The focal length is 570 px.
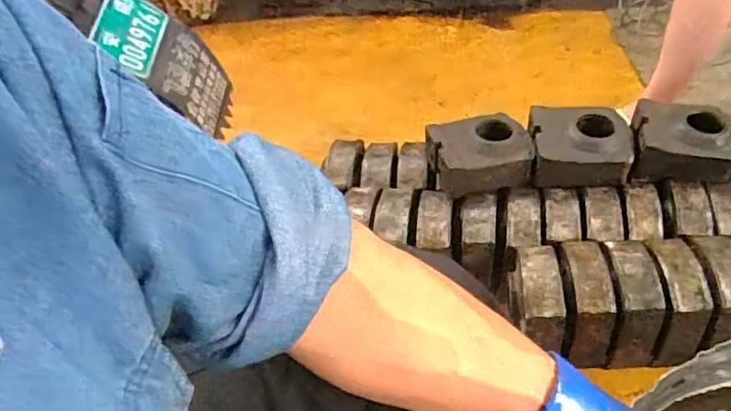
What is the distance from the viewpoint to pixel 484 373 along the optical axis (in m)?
0.331

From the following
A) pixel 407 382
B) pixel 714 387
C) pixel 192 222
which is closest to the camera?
pixel 192 222

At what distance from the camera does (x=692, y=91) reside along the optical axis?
60.65 inches

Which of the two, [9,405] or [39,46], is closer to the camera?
[9,405]

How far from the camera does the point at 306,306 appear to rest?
1.027ft

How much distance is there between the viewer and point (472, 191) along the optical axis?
106.3 cm

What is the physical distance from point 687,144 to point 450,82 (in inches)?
35.49

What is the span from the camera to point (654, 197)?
3.297 feet

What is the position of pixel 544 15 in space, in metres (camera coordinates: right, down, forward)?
(0.685, -0.714, 2.145)

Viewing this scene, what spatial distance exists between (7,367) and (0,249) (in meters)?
0.043

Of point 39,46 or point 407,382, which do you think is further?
point 407,382

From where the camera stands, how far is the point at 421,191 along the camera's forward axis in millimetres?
1134

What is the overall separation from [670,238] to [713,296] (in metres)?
0.140

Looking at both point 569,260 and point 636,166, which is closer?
point 569,260

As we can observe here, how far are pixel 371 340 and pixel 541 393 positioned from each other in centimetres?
11.0

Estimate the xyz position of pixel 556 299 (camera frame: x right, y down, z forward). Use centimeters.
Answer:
(30.9, 15.2, 87.2)

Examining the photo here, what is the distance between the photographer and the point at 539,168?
1.057m

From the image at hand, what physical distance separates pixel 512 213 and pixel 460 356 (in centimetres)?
73.4

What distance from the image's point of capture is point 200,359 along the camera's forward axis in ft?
1.103

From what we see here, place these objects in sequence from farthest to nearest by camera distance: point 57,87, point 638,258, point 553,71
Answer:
point 553,71 > point 638,258 > point 57,87

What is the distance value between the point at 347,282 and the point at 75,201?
0.142 meters

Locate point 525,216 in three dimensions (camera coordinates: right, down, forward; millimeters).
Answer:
(298, 22, 1018)

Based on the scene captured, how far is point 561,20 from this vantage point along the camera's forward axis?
6.813 feet
